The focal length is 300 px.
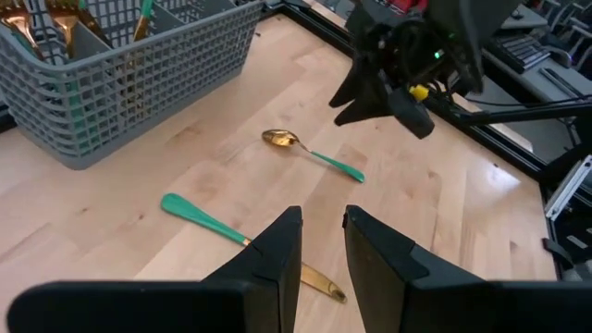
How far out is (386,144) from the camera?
535 millimetres

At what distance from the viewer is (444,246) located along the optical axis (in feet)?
1.432

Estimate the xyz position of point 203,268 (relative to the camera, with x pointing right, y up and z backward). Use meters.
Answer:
(-0.094, -0.098, -0.294)

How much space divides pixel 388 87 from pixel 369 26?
6.1 cm

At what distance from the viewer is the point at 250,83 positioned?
0.501m

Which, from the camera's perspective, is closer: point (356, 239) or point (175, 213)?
point (356, 239)

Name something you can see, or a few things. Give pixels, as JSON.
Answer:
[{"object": "knife", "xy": [242, 242]}]

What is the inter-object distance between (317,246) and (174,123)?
0.242 m

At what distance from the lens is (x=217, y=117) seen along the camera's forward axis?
0.428 metres

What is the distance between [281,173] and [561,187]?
595mm

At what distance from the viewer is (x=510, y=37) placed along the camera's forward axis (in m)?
1.012

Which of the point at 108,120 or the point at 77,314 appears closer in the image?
the point at 77,314

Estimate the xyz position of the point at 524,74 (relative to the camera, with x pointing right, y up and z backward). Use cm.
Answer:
(67.9, 28.6, -89.4)

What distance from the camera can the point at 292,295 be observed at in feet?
0.248

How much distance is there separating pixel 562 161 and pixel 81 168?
2.769 ft

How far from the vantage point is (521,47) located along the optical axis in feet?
3.272

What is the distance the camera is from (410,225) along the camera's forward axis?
0.437m
